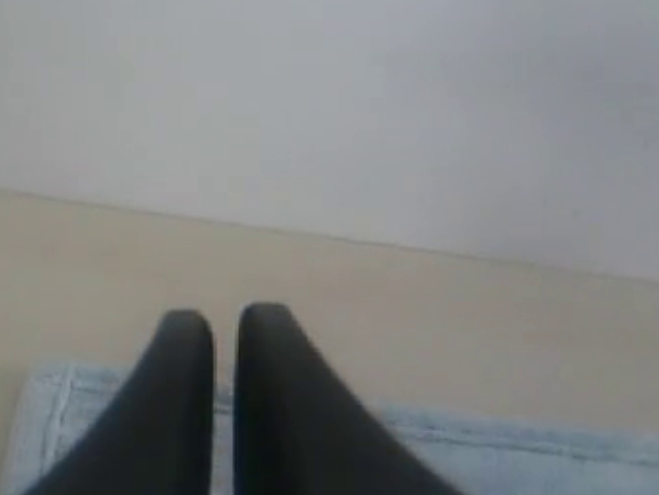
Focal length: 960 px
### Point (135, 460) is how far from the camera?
8.0 centimetres

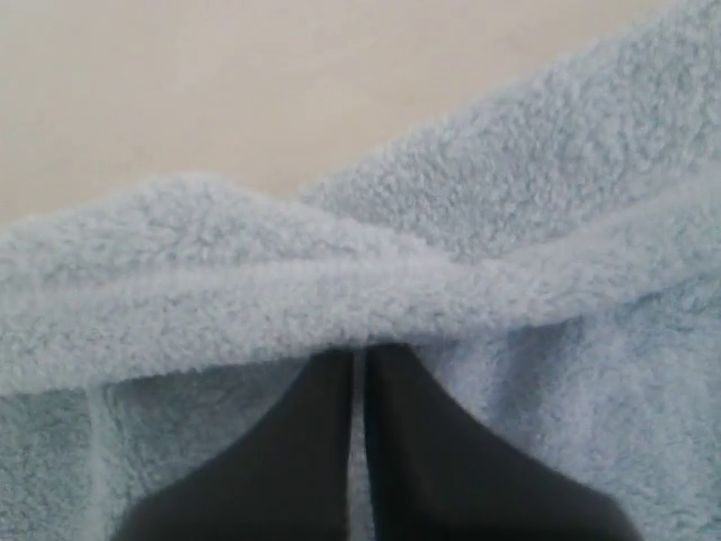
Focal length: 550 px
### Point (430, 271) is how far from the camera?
12.1 centimetres

